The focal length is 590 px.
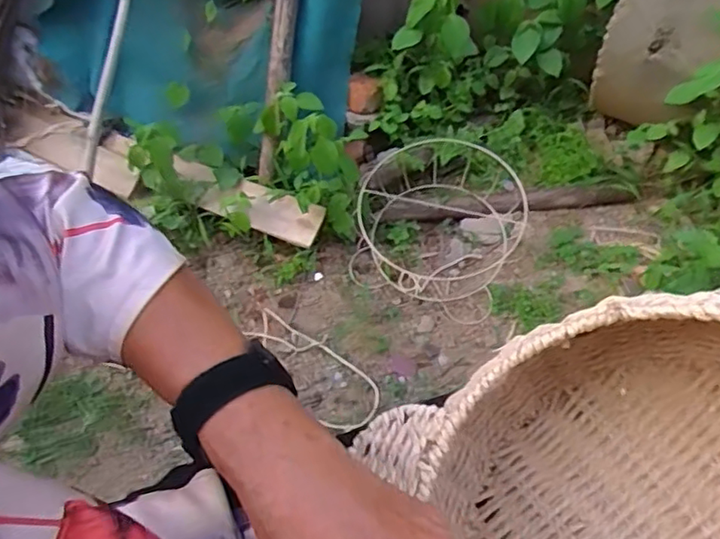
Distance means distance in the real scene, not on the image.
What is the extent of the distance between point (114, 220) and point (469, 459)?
284mm

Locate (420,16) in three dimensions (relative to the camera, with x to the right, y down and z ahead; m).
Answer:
(0.115, -0.479, 1.126)

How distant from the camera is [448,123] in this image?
1253mm

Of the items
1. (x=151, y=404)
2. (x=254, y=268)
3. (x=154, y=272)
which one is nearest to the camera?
(x=154, y=272)

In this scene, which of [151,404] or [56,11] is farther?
[56,11]

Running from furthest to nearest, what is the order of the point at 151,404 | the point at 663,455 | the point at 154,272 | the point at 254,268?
the point at 254,268, the point at 151,404, the point at 663,455, the point at 154,272

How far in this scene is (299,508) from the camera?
0.843 feet

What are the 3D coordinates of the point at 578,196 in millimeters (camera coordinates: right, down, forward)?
(433, -146, 1180)

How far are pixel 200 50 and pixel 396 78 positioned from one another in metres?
0.40

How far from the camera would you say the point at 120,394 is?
1.00 meters

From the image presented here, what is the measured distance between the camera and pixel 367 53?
126.9 cm

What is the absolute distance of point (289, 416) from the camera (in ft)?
0.93

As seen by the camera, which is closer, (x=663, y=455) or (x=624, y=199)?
(x=663, y=455)

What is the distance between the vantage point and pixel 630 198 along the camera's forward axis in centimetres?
120.7

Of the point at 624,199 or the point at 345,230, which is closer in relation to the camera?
the point at 345,230

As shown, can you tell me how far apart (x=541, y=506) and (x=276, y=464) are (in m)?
0.23

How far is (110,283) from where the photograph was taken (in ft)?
0.99

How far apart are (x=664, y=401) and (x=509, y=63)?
1034 millimetres

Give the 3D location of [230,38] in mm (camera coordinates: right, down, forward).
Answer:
(-261, -465, 1194)

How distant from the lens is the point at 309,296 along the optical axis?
3.579 feet

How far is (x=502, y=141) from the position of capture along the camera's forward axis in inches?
48.83

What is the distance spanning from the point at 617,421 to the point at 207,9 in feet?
3.53

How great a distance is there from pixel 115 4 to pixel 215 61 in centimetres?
24.0
